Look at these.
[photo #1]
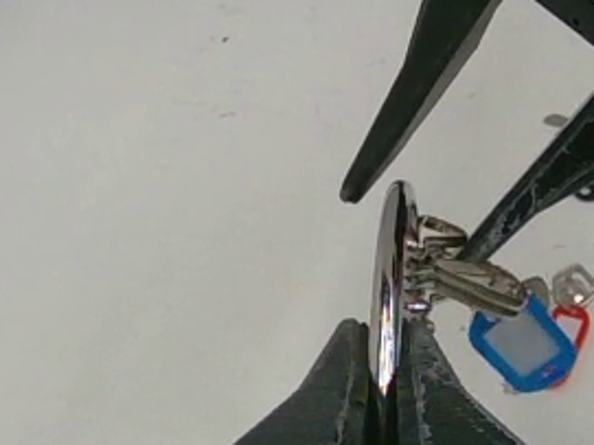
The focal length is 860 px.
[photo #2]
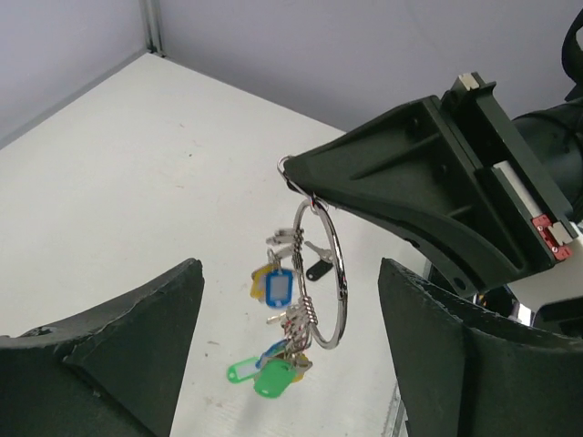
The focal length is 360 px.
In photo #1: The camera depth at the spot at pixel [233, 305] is 533 mm.
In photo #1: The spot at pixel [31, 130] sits 683 mm from the camera.
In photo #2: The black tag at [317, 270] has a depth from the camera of 532 mm.
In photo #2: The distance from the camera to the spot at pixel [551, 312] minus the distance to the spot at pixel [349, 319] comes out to -322 mm.
